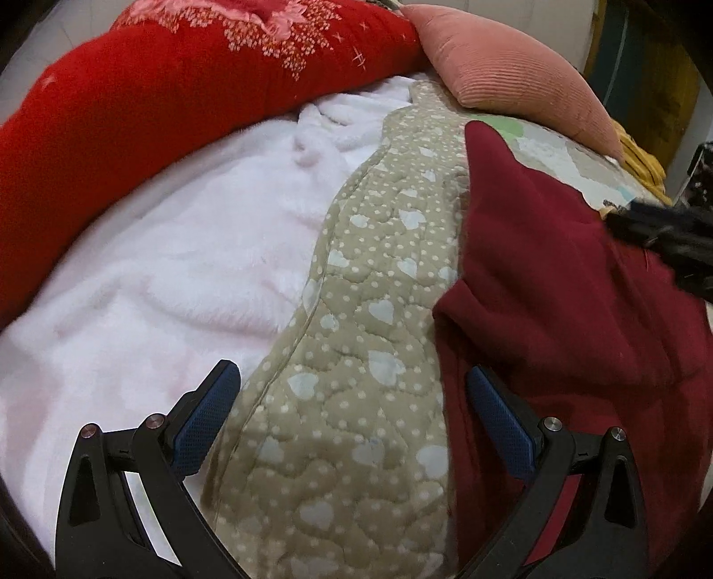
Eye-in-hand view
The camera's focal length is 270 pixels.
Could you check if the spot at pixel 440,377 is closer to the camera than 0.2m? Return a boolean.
true
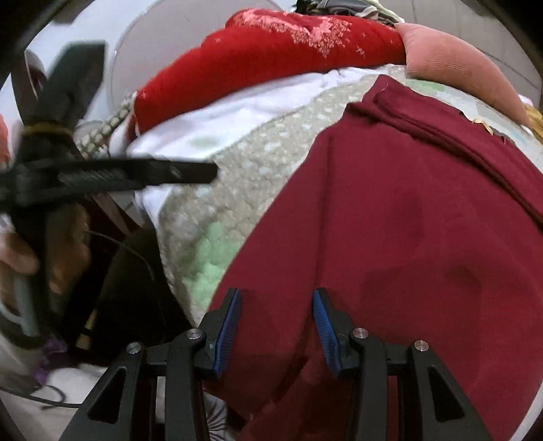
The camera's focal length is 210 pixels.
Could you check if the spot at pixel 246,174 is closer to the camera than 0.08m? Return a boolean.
false
